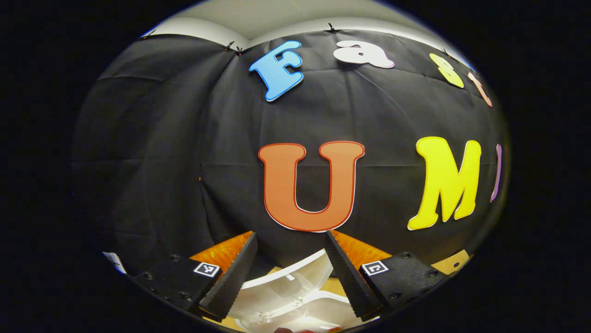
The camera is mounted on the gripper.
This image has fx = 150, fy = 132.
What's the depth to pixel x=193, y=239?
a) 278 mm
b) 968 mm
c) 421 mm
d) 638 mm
c
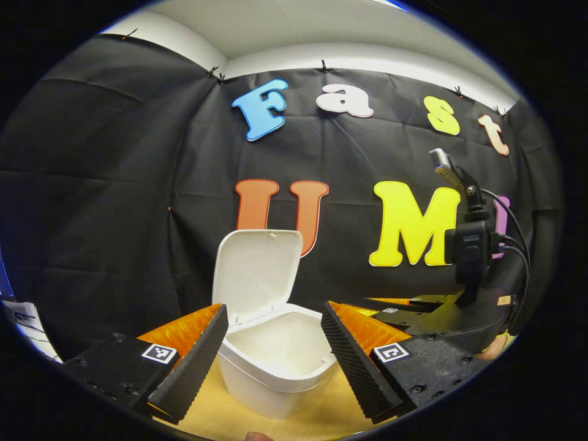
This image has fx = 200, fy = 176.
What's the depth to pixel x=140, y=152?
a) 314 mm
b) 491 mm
b
